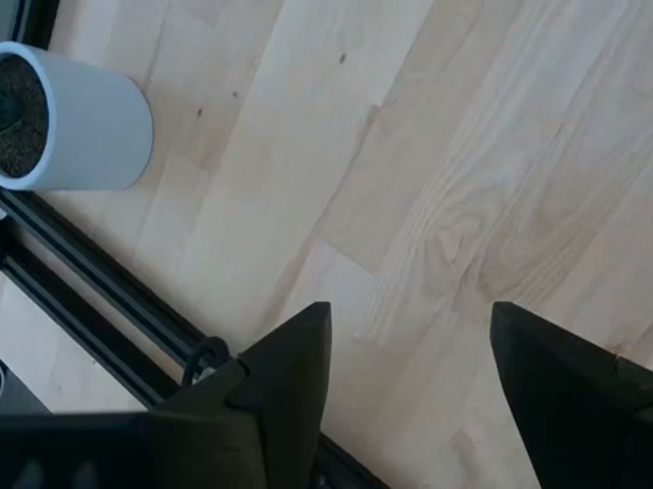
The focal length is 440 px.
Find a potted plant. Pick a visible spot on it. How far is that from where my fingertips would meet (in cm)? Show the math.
Where the fingertips would meet: pixel (415, 325), depth ≈ 11.0 cm
Potted plant: pixel (49, 114), depth ≈ 27.2 cm
Ahead = object depth - fingertip depth = 27.2 - 11.0 = 16.2 cm
Right of the fingertips ≈ -21.4 cm
Down from the fingertips ≈ -10.3 cm
Straight-line distance = √(ahead² + right² + down²) = √(16.2² + (-21.4)² + (-10.3)²) = 28.7 cm
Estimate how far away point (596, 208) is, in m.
0.23
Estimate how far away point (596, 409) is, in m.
0.06
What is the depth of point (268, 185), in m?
0.30
